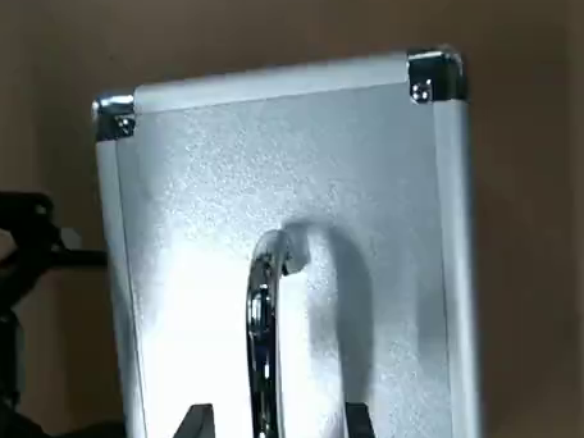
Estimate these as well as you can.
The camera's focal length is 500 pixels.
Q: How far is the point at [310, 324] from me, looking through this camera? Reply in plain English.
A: Roughly 20.0 centimeters from the viewpoint.
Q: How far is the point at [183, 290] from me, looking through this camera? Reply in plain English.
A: Roughly 20.7 centimeters from the viewpoint.
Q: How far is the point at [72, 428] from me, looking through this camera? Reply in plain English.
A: Roughly 39.6 centimeters from the viewpoint.
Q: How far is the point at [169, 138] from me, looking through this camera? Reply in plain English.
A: Roughly 20.7 centimeters from the viewpoint.
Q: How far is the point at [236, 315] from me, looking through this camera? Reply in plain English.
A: Roughly 20.4 centimeters from the viewpoint.
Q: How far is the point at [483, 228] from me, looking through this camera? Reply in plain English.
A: Roughly 33.4 centimeters from the viewpoint.
